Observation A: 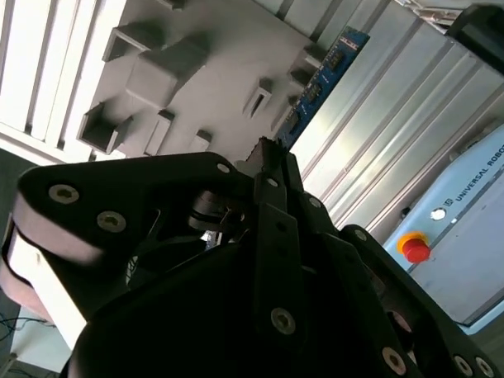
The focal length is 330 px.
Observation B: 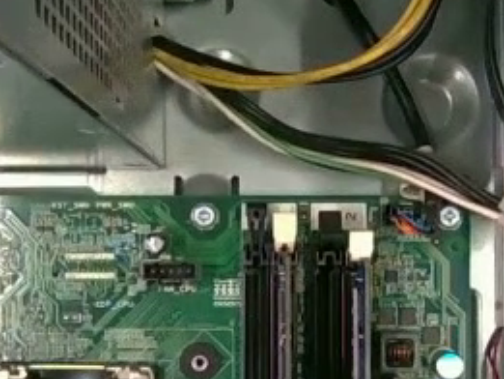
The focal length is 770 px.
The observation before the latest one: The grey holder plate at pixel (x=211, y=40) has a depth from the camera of 321mm.
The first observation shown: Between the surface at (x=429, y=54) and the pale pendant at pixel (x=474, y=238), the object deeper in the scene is the pale pendant at pixel (x=474, y=238).
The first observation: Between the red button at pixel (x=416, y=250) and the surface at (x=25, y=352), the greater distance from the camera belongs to the surface at (x=25, y=352).
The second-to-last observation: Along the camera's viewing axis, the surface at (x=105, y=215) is 75mm out.
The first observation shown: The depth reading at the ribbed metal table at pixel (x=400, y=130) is 368mm.
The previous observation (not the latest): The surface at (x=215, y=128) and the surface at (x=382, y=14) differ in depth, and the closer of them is the surface at (x=382, y=14).
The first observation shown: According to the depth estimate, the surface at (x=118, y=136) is 347mm from the camera.
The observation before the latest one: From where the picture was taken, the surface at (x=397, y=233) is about 397mm away.
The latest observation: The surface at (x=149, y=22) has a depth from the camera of 215mm.
